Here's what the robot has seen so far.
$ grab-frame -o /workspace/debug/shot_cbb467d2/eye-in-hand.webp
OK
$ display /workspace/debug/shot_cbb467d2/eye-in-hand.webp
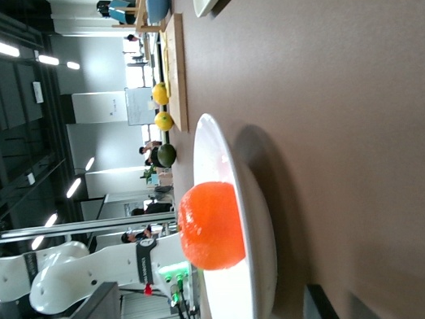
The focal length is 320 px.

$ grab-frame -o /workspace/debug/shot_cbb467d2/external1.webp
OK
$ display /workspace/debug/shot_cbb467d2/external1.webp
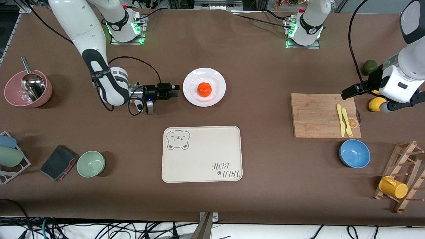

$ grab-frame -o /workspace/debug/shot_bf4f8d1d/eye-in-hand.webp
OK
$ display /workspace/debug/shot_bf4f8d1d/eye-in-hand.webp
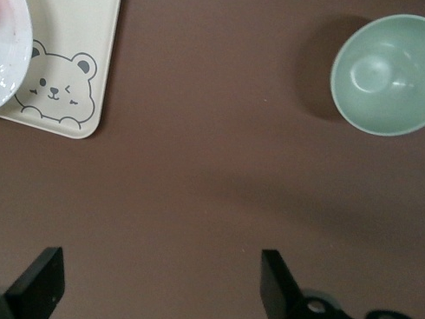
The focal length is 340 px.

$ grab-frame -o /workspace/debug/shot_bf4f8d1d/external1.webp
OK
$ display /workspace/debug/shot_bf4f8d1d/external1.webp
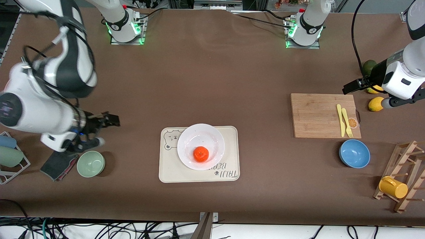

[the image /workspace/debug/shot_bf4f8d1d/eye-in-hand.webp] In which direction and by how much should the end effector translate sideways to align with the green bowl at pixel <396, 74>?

right: 24.3 centimeters

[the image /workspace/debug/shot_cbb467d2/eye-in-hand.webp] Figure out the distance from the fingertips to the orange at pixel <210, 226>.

about 8.1 centimeters

